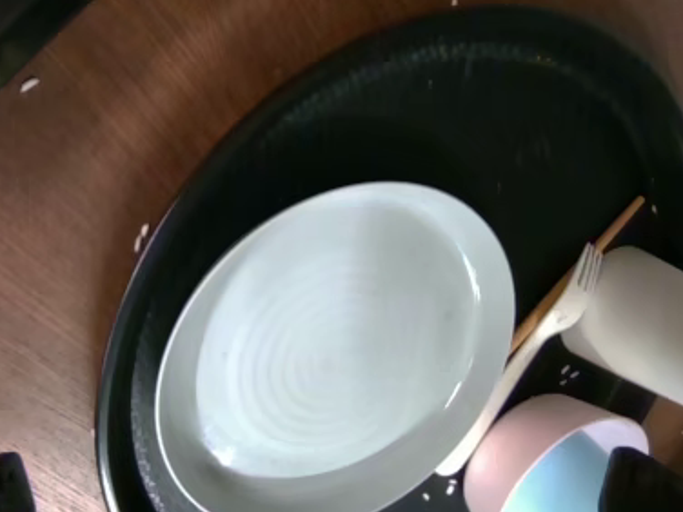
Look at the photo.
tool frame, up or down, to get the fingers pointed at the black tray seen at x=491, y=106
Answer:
Up.
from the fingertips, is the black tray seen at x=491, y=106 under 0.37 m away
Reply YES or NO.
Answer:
YES.
